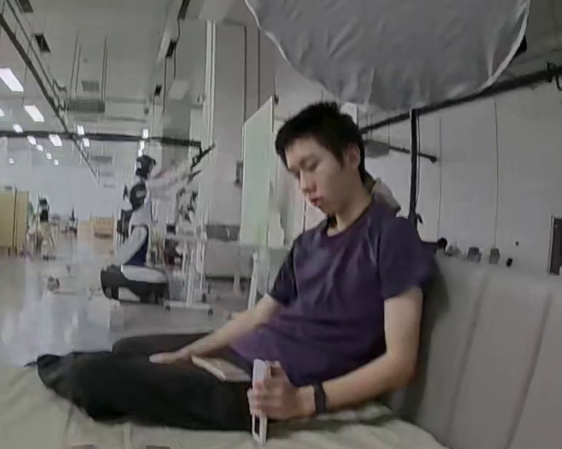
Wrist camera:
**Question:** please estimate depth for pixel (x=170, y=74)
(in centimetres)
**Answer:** 733.7 cm or so.

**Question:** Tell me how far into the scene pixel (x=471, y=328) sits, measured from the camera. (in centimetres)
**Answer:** Roughly 75.6 cm from the viewpoint.

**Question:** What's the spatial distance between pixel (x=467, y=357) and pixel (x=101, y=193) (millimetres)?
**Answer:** Somewhere around 7227 mm.

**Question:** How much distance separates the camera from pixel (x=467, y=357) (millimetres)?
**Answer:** Approximately 745 mm.

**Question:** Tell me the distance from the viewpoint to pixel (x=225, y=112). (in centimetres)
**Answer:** Looks like 614.3 cm.

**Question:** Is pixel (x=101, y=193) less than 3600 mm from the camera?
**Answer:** no

